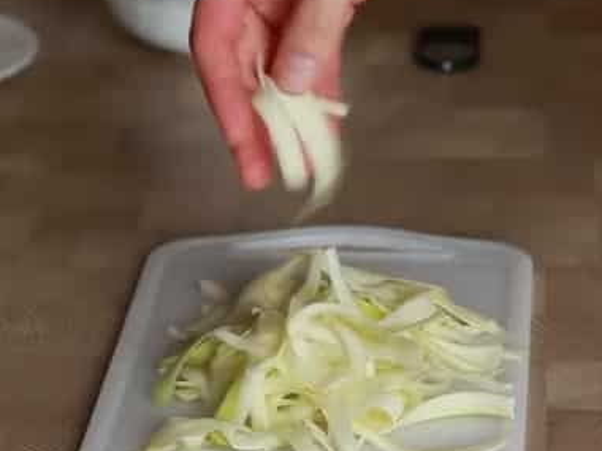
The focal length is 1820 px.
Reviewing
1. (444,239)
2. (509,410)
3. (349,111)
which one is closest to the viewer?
(509,410)

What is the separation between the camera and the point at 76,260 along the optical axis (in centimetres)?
132

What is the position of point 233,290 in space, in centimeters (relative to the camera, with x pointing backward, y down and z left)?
(-125, 4, 5)

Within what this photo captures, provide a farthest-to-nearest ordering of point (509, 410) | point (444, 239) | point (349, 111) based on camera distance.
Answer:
point (349, 111)
point (444, 239)
point (509, 410)

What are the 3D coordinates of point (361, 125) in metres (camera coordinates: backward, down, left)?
(-1.52, -0.08, -0.05)

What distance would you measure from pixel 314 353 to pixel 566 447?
0.16 meters

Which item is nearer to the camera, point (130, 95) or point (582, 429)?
point (582, 429)

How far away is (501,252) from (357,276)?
0.15 m

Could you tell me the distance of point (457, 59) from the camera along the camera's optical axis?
162cm

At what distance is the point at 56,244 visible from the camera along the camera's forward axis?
4.43ft

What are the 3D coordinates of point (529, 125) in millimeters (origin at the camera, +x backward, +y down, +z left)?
(-1509, -82, -189)

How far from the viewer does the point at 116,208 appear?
1.40 metres

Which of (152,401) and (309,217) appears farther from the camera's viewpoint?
(309,217)

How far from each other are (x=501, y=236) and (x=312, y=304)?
28 centimetres

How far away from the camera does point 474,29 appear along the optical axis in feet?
5.51

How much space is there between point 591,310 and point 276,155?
0.78 ft

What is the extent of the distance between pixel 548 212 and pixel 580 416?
289 millimetres

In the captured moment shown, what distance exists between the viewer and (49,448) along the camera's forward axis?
1.10 m

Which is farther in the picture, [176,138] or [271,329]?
[176,138]

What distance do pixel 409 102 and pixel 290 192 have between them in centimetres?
21

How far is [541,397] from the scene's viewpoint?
1122 millimetres

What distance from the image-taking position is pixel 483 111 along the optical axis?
1.54 m

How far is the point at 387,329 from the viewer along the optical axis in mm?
1119
